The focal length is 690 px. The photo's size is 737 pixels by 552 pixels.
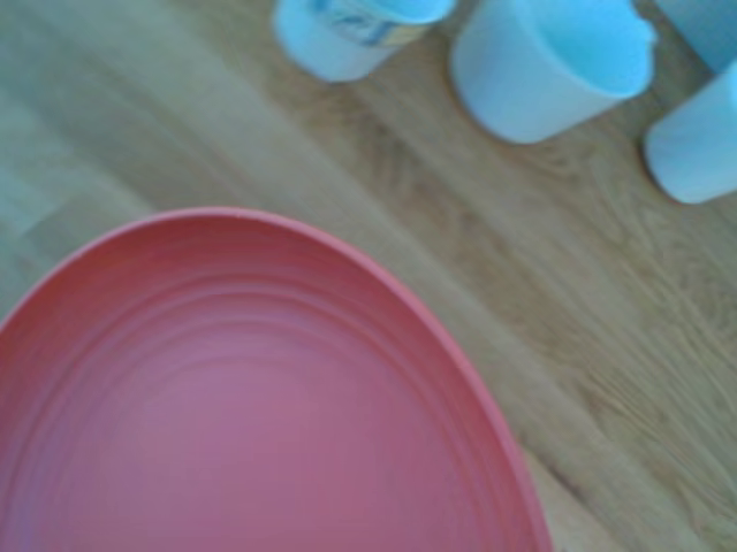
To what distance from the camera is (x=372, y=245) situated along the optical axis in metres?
0.393

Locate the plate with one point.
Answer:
(242, 403)
